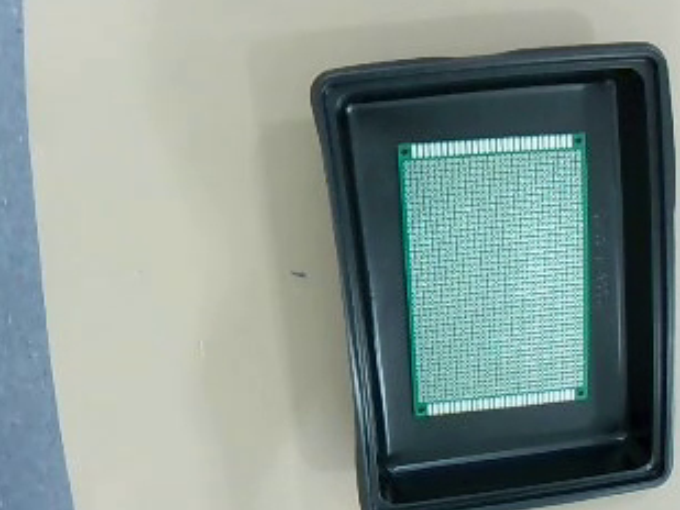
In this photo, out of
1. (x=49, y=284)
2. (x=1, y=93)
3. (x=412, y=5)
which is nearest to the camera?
(x=412, y=5)

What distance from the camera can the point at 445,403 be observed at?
0.34 m

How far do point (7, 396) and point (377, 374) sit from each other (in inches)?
43.71

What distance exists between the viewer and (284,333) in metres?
0.34

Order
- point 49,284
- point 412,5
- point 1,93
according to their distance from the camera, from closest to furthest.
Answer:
point 412,5, point 49,284, point 1,93

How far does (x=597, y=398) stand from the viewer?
343mm

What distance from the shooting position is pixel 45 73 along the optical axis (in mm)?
311

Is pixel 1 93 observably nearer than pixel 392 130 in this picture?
No

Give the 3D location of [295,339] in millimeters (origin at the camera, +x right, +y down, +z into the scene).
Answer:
(-19, 36, 336)

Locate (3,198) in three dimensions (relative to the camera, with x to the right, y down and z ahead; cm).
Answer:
(-53.6, -9.6, 118.5)

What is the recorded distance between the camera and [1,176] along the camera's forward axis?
117.6cm

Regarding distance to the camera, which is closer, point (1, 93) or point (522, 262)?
point (522, 262)

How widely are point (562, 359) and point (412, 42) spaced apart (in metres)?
0.15

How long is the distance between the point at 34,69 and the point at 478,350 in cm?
22.5

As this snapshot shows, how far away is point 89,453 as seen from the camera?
346mm

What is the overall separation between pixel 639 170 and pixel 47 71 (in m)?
0.25

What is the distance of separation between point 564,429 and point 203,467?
166 millimetres

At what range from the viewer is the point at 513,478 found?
0.33 meters

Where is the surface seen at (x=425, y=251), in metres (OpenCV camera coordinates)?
(0.036, -0.002, 0.327)

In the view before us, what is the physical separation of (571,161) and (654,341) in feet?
0.27

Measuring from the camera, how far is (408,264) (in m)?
0.33

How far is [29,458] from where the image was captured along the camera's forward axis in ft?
4.20
